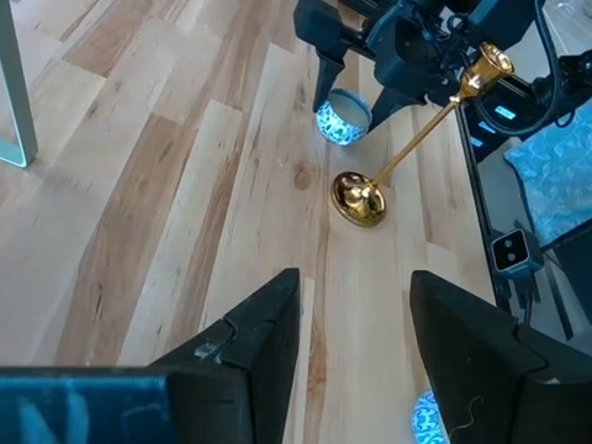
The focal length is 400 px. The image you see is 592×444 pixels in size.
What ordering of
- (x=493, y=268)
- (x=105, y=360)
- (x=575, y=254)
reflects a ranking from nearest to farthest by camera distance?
(x=105, y=360)
(x=493, y=268)
(x=575, y=254)

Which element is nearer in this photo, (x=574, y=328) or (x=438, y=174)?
(x=438, y=174)

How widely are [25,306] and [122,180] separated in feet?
0.377

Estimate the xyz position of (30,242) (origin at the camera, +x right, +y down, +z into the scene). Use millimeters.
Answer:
(-175, 13, 272)

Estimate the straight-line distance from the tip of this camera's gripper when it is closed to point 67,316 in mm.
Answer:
223

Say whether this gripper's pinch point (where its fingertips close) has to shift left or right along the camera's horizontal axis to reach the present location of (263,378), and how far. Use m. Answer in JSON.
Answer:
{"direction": "left", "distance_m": 0.022}

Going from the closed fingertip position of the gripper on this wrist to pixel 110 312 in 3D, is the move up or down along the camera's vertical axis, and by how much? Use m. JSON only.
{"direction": "down", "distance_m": 0.040}

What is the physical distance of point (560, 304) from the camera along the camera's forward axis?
2.038 meters

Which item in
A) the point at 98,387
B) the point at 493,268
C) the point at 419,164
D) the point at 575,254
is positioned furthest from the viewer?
the point at 575,254

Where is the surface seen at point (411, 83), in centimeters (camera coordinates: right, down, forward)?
(10.4, -12.4, 35.3)

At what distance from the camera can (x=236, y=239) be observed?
1.117ft

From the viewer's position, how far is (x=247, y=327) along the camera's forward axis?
0.239 ft

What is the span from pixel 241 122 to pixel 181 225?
0.142 meters

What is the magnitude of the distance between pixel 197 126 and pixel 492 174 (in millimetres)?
2494

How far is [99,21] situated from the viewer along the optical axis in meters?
0.404

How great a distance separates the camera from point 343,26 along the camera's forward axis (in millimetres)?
373

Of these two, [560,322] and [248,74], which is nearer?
[248,74]

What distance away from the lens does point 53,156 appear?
0.310 metres

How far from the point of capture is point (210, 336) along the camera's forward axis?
0.230ft

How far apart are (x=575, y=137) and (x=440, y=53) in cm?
257.5

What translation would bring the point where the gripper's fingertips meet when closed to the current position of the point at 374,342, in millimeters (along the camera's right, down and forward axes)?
(52, 85, 236)

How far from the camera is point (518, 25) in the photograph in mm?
310

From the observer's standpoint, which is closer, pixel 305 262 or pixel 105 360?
pixel 105 360

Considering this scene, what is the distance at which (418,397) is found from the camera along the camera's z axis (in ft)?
1.095

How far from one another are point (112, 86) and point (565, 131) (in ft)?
9.171

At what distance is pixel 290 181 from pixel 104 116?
173 millimetres

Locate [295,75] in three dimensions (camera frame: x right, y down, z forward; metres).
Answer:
(0.000, -0.182, 0.500)
